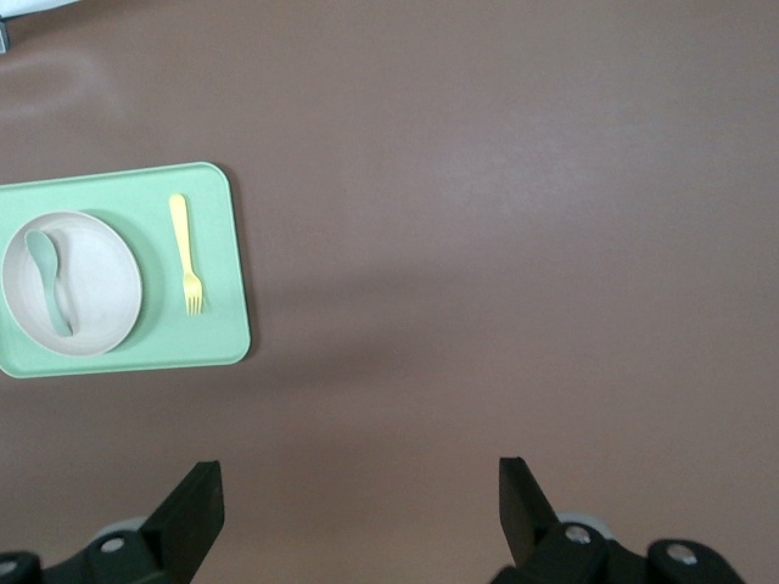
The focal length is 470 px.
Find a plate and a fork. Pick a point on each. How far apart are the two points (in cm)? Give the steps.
Plate: at (99, 282), depth ≈ 63.8 cm
Fork: at (192, 286), depth ≈ 62.5 cm
Difference in the image plane ≈ 13.5 cm
Depth difference = 63.8 - 62.5 = 1.3 cm
Distance = √(difference in the image plane² + depth difference²) = √(13.5² + 1.3²) = 13.6 cm
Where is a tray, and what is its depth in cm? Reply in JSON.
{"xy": [166, 340], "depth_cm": 64.2}
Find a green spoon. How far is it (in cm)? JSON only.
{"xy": [41, 248], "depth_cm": 61.5}
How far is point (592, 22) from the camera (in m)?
0.538
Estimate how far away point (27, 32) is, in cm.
60.3
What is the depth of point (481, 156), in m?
0.572
